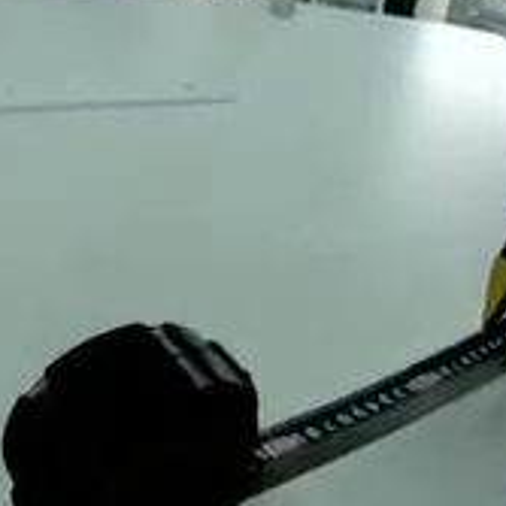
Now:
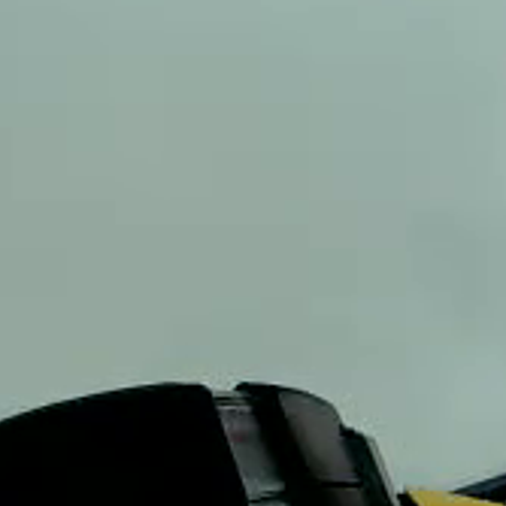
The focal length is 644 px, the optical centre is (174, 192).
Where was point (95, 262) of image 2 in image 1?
[55, 344]
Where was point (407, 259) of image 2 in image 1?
[253, 307]
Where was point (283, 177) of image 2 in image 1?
[158, 274]
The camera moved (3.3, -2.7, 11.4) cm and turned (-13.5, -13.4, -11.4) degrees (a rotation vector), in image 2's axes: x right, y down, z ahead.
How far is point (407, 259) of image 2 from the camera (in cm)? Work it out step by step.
Same point in image 1: (253, 307)
Lens distortion: too large to triangulate
Estimated depth: about 22.9 cm
